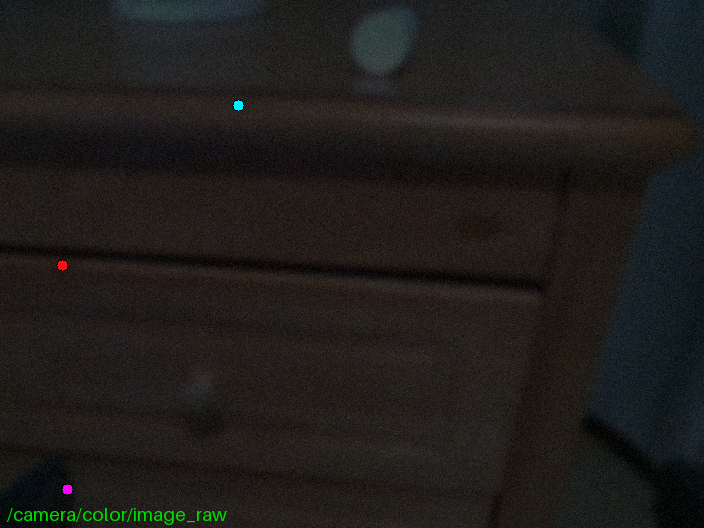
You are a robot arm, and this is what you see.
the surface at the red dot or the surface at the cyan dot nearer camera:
the surface at the cyan dot
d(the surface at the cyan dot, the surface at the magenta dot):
27.7 centimeters
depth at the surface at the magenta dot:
9.6 centimeters
